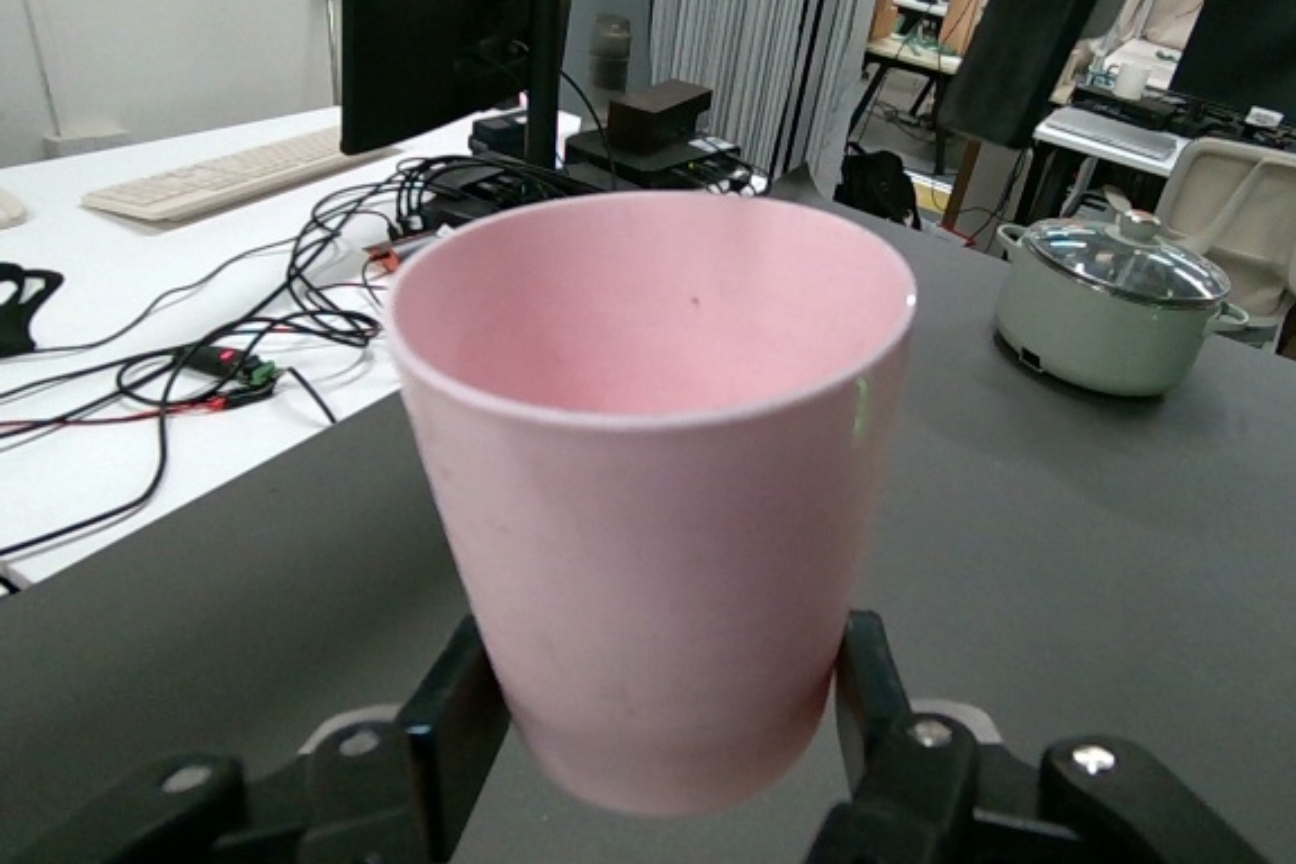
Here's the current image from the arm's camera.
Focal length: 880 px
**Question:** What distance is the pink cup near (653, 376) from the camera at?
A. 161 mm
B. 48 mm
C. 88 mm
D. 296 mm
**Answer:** A

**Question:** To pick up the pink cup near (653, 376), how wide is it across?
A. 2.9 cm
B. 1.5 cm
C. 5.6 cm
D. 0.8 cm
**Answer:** C

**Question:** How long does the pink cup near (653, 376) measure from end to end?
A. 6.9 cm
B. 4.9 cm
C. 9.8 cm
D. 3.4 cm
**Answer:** C

